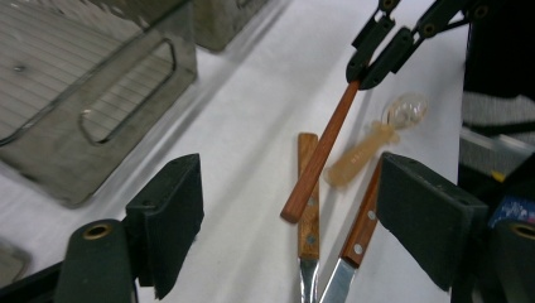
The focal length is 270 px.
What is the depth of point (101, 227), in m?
0.07
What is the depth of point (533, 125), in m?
1.07
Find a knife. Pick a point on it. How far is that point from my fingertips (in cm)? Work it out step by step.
Where the fingertips would meet: pixel (290, 169), depth: about 11.4 cm
Knife: pixel (358, 236), depth: about 17.8 cm
Forward = object depth - fingertip depth = 17.8 - 11.4 = 6.4 cm
Right of the fingertips: about 5.0 cm
Down from the fingertips: about 4.8 cm
Total distance = sqrt(forward^2 + right^2 + down^2) = sqrt(6.4^2 + 5.0^2 + 4.8^2) = 9.4 cm
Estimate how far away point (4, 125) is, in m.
0.20
